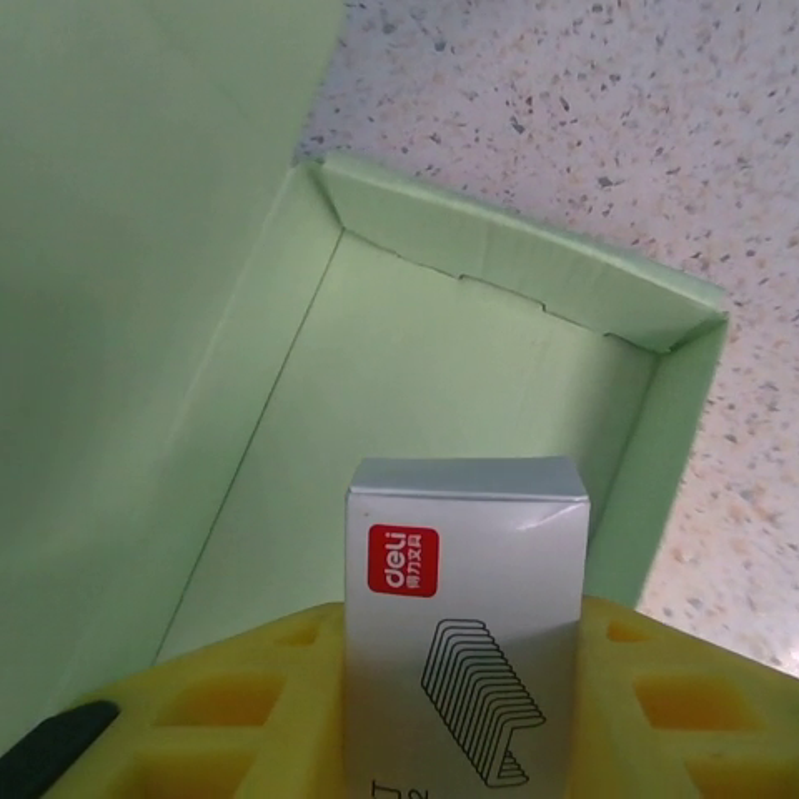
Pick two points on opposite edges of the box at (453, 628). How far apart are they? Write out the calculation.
Physical span ≈ 2.8 cm
Opposite edges: (345, 628), (576, 628)
Apparent span = 576 − 345 = 231 px
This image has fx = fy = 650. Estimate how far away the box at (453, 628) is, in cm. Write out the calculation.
Depth = focal length × physical span / apparent span = 650 × 2.8 / 231 = 7.9 cm
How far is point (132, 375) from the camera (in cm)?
12.8
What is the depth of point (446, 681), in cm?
8.0
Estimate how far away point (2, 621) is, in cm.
11.8
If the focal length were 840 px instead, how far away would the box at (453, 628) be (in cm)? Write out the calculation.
Depth = focal length × physical span / apparent span = 840 × 2.8 / 231 = 10.2 cm
